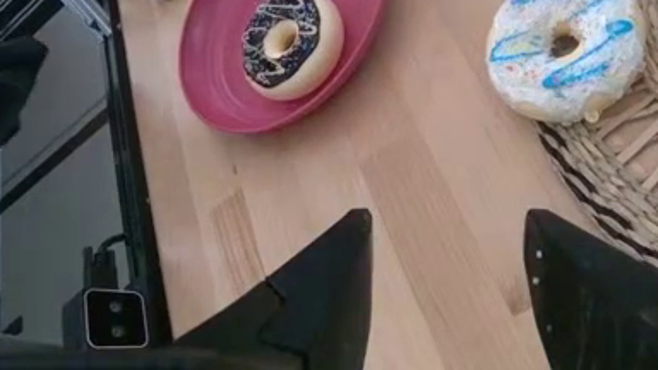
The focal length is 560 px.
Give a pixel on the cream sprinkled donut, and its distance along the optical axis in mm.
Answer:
(564,40), 274 mm

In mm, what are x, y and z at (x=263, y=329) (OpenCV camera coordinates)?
(-7, 16, 63)

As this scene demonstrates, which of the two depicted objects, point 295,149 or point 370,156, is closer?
point 370,156

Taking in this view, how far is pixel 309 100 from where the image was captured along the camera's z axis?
1.306 ft

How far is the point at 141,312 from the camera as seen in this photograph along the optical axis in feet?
1.376

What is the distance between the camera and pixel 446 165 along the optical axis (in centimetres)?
32.6

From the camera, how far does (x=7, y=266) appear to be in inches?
80.12

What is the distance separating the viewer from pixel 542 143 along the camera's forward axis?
0.949 feet

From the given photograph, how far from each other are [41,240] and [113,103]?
1.585 meters

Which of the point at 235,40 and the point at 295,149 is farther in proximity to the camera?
the point at 235,40

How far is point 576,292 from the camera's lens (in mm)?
78

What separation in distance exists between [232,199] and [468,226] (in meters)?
0.194

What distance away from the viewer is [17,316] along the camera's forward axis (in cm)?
191.3

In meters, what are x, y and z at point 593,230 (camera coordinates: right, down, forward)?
(0.134, 0.023, 0.265)

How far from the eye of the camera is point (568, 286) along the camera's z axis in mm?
81

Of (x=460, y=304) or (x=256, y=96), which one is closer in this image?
(x=460, y=304)

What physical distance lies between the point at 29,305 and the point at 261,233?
1746 mm

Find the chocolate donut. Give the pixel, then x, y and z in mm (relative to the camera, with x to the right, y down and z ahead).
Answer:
[281, 38], at (-33, -107, 401)

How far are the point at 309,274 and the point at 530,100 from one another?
22.6 centimetres
